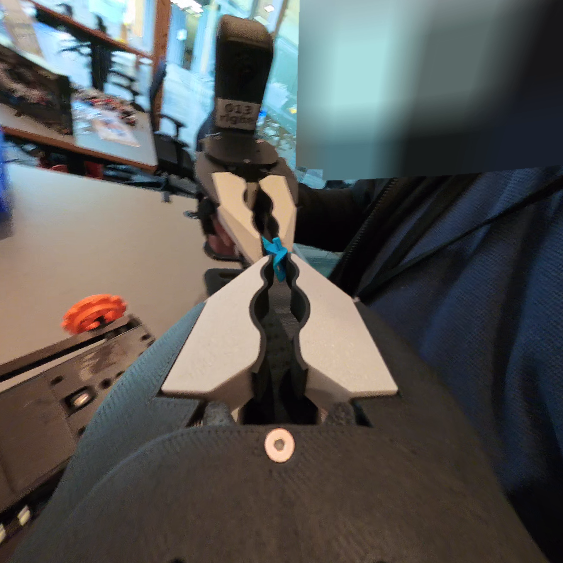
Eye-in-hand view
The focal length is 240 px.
| point (160,385) depth from viewpoint | 6.5 cm |
| camera depth of point (64,117) | 114.3 cm |
| range the table at pixel (91,243) to the black motor block at pixel (61,393) | 28.9 cm |
